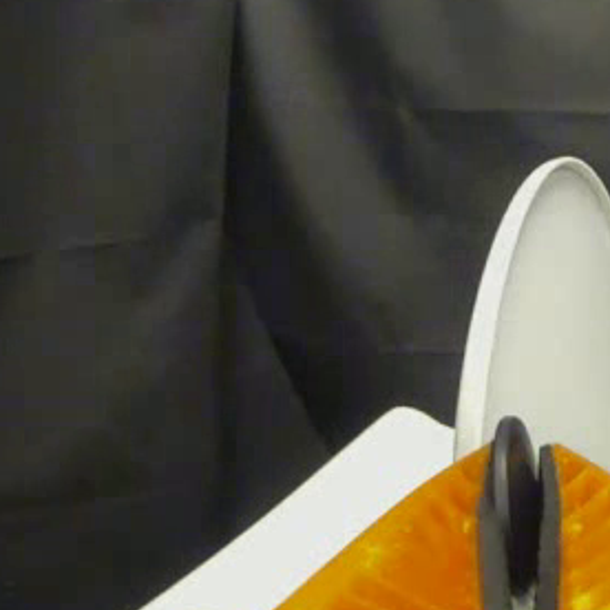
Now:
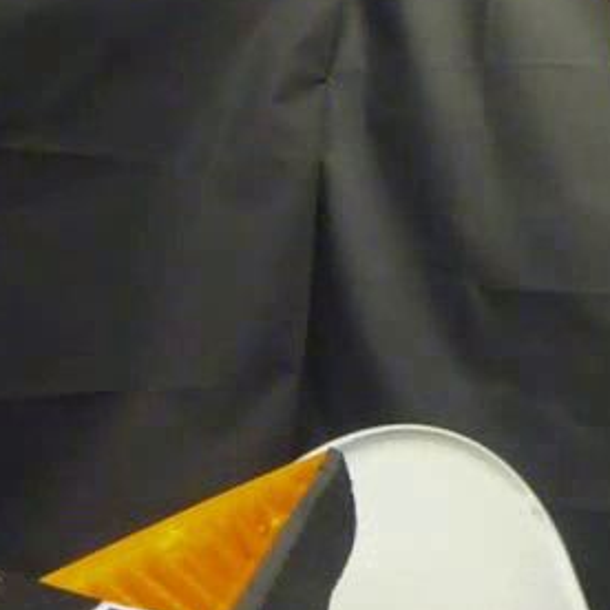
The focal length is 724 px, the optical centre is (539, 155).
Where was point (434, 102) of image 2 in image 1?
out of view
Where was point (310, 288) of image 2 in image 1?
[225, 124]
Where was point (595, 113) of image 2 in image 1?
out of view
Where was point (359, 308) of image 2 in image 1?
[279, 142]
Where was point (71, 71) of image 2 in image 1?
out of view
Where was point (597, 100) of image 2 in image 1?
out of view
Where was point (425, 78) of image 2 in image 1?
out of view
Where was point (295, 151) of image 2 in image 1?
out of view
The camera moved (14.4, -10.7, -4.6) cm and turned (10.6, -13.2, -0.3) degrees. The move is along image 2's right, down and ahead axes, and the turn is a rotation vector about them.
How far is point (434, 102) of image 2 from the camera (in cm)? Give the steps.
Same point in image 1: out of view, so can't triangulate
Estimated depth ≈ 113.7 cm
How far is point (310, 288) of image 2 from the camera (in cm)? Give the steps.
Same point in image 1: (225, 124)
Lens distortion: too large to triangulate
Estimated depth ≈ 108.8 cm
